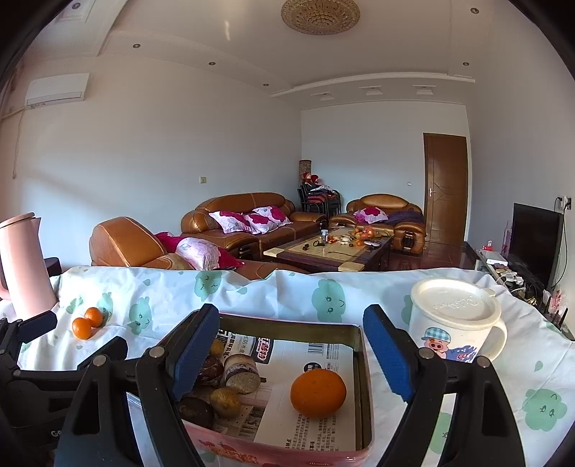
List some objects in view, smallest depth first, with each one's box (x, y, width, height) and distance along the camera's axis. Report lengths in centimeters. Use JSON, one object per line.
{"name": "white cartoon mug", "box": [409, 278, 98, 84], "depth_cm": 12.7}
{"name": "orange fruit", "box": [290, 369, 56, 50], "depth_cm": 14.8}
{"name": "newspaper sheet", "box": [215, 331, 140, 120], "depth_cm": 15.1}
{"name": "brown leather sofa", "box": [89, 217, 218, 63], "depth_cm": 98.8}
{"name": "pink floral pillow", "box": [175, 237, 69, 34], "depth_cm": 130.2}
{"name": "wooden coffee table", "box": [263, 227, 129, 46], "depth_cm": 168.3}
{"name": "brown leather sofa", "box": [181, 193, 146, 67], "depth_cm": 238.3}
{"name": "pink floral pillow", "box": [209, 211, 48, 23], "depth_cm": 238.8}
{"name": "pink floral pillow", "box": [244, 213, 35, 21], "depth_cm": 272.1}
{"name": "brown leather sofa", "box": [330, 194, 96, 60], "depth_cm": 284.9}
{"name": "pink floral pillow", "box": [253, 206, 39, 21], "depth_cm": 310.8}
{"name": "pink floral pillow", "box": [353, 207, 35, 17], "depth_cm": 329.0}

